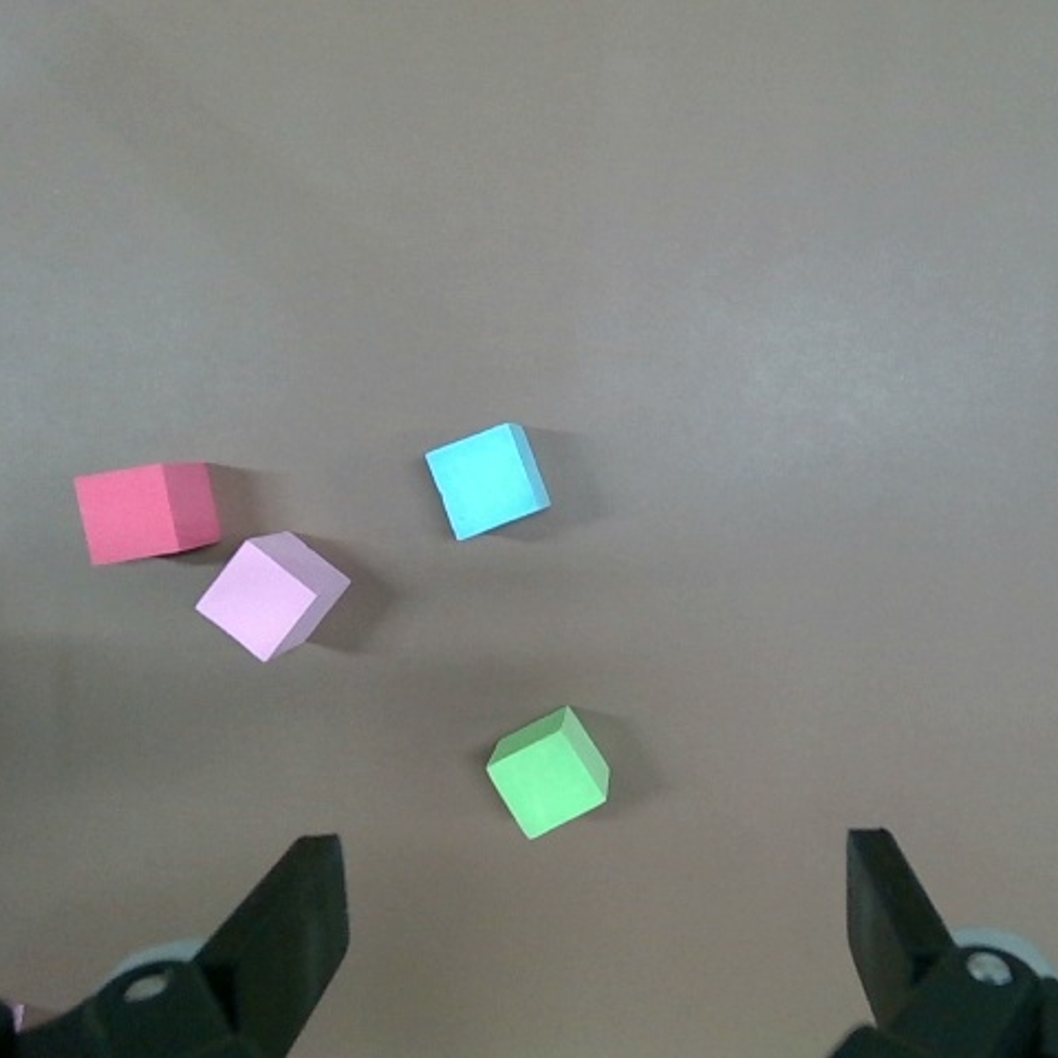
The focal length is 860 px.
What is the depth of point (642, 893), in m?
0.645
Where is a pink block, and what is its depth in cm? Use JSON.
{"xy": [276, 589], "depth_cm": 55.9}
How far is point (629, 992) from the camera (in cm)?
65.4
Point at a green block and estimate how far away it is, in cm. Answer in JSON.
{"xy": [549, 772], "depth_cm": 57.3}
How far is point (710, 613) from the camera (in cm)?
62.4
